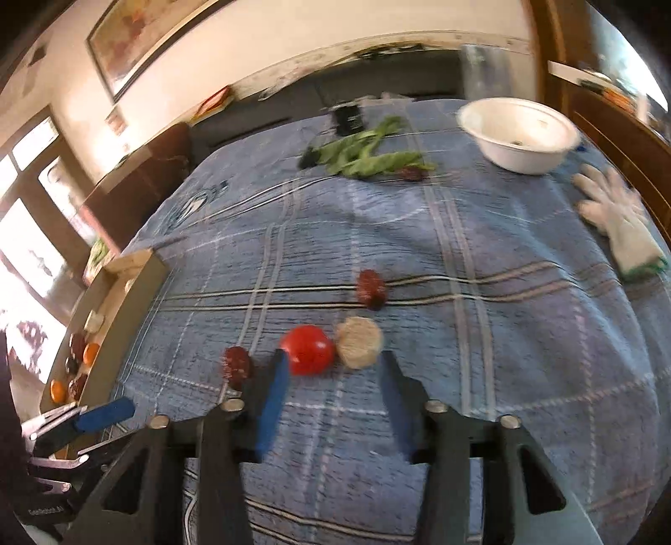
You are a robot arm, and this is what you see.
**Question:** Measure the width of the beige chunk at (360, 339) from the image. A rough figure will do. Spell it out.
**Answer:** One inch

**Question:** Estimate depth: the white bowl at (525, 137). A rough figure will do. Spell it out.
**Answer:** Nine inches

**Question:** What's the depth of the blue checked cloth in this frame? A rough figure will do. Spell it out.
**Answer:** Five inches

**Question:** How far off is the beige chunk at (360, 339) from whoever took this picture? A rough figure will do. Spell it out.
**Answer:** Six inches

